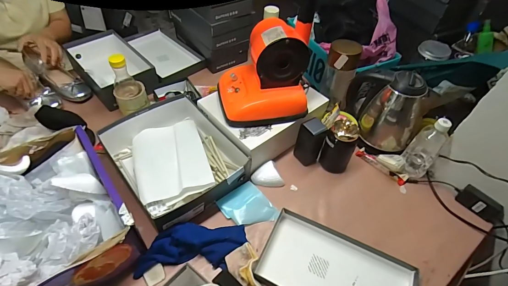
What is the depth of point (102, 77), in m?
0.912
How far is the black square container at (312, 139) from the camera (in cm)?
75.6
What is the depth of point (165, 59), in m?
1.051
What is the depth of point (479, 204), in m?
0.692
